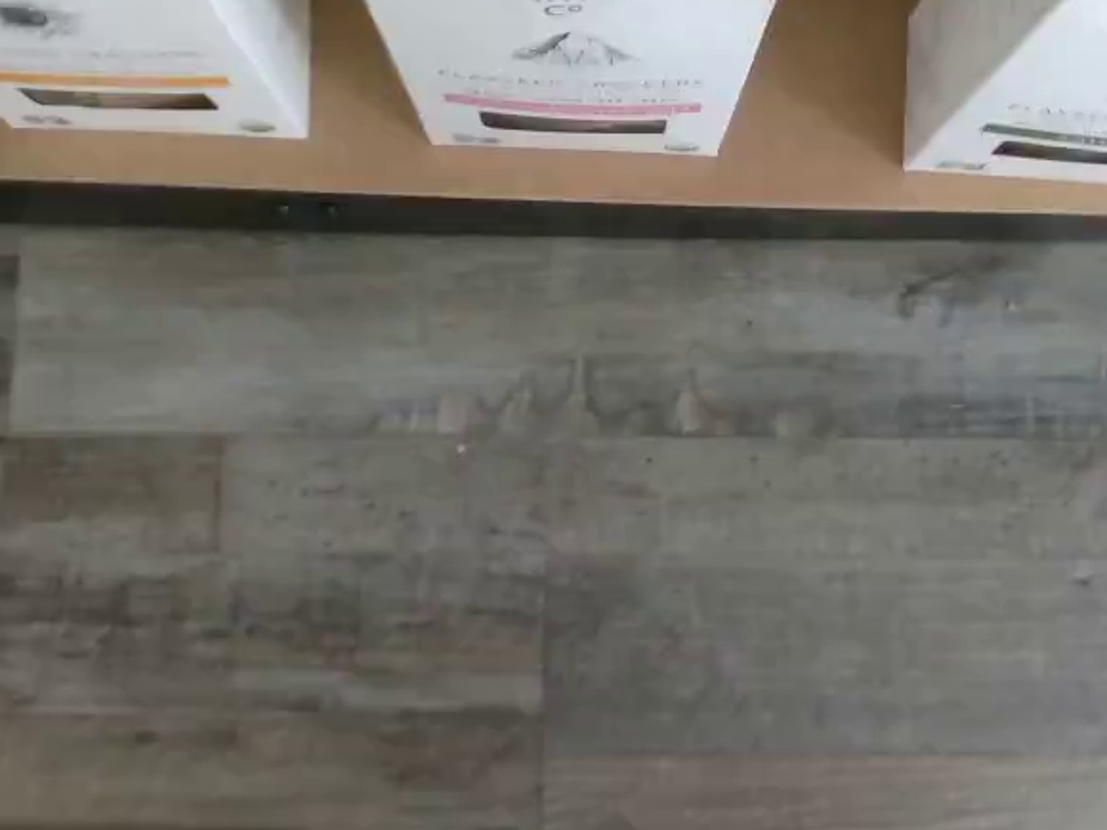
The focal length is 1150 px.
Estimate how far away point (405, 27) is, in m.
0.354
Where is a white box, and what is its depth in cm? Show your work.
Position in the image: (613, 41)
Edges: (388, 42), (758, 42)
Size in the image = 758 − 388 = 370 px
True size ≈ 11.7 cm
Distance = focal length × true size / size in the image = 1150 × 11.7 / 370 = 36.4 cm
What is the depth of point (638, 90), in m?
0.399
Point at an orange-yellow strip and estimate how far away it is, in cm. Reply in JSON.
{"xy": [146, 83], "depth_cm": 41.4}
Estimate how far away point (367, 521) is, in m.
0.528
